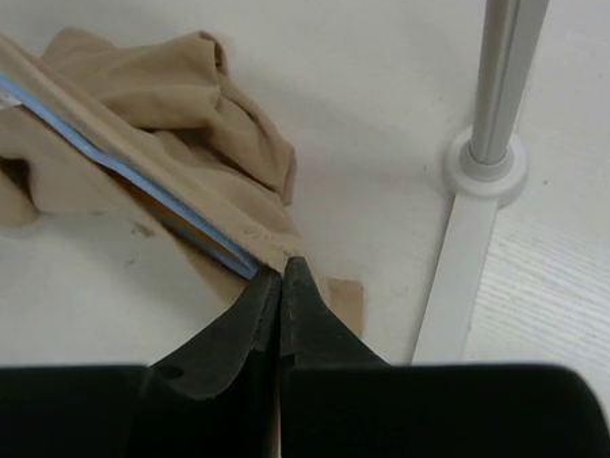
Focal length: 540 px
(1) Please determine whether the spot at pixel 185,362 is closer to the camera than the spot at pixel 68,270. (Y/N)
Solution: Y
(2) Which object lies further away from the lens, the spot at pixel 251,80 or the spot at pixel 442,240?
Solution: the spot at pixel 251,80
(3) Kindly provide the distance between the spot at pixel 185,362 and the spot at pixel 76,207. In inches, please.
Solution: 15.6 in
